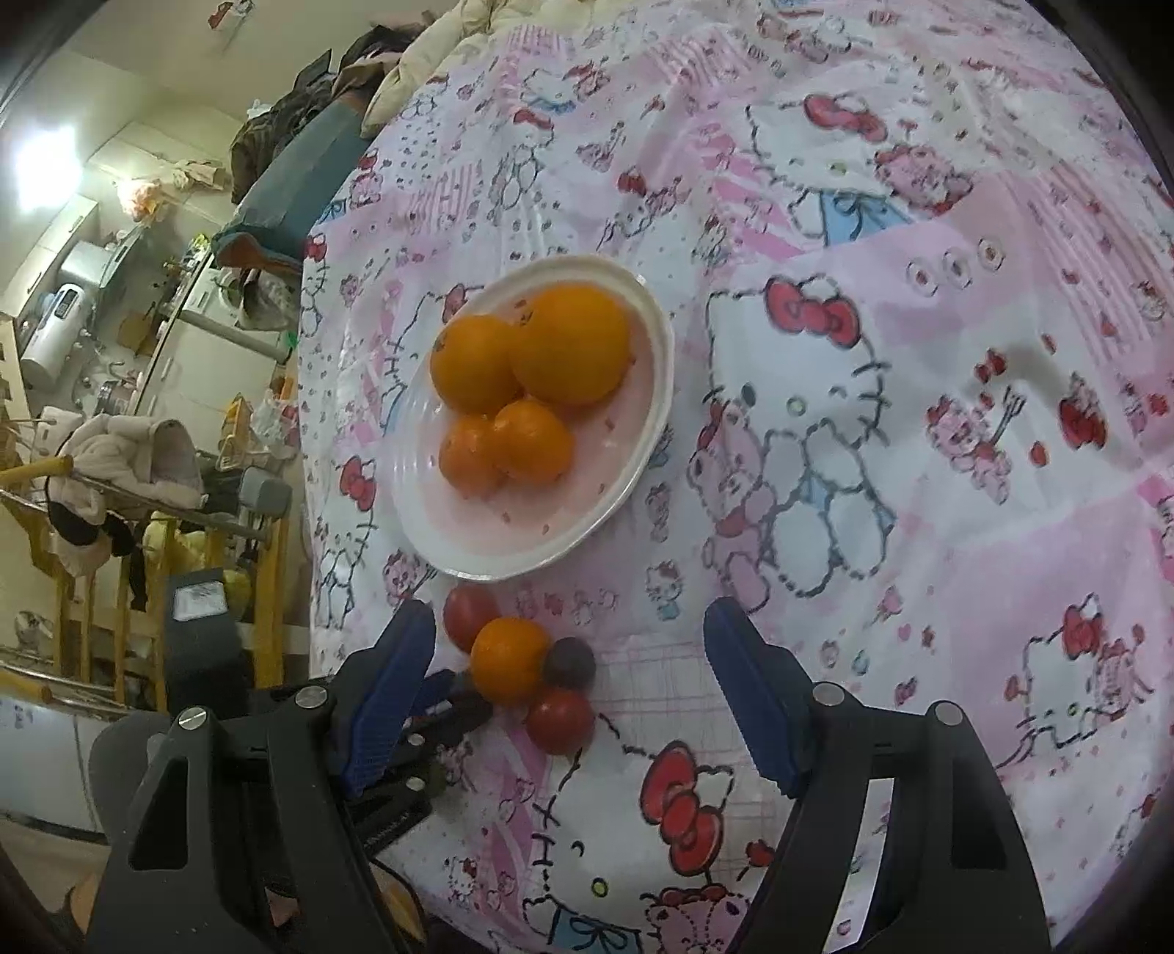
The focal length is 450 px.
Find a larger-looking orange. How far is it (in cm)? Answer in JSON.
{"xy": [569, 346], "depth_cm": 20.2}
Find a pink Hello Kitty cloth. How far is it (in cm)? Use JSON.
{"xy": [899, 230], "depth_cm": 14.4}
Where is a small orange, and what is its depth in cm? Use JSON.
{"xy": [475, 379], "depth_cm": 24.4}
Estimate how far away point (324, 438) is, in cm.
37.8
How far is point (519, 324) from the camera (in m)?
0.215
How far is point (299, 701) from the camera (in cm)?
6.7
